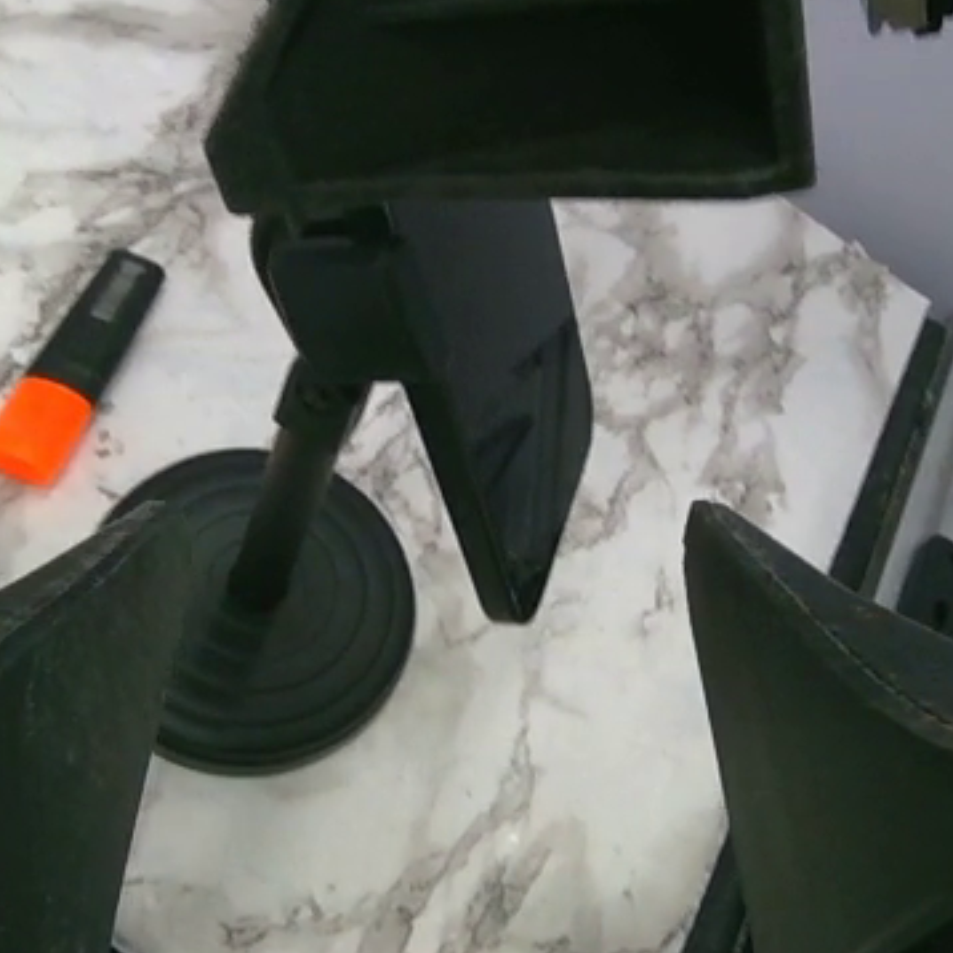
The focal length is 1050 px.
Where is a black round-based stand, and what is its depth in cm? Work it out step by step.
Location: (294, 650)
Edge pixels: (240, 452), (304, 762)
Size in pixels = sqrt((304 - 240)^2 + (762 - 452)^2) = 317 px
Real size ≈ 11.3 cm
Depth = focal length * real size / size in pixels = 1050 * 11.3 / 317 = 37.4 cm
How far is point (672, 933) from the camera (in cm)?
34.9
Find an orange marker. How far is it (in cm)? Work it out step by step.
Location: (33, 437)
Edge pixels: (43, 346), (105, 388)
Size in pixels = sqrt((105 - 43)^2 + (388 - 346)^2) = 75 px
Real size ≈ 2.6 cm
Depth = focal length * real size / size in pixels = 1050 * 2.6 / 75 = 36.4 cm
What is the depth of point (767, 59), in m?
0.106
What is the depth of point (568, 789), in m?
0.364
